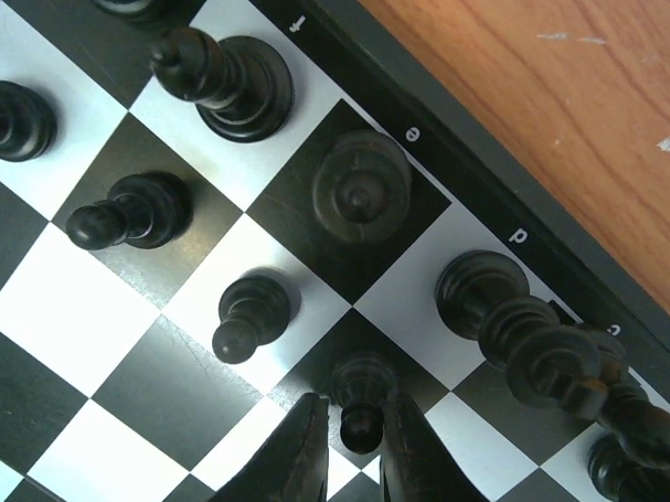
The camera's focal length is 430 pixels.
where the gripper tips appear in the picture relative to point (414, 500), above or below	Above.
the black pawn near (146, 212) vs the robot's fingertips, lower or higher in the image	Higher.
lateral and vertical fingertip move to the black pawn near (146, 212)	Left: 2 in; up: 2 in.
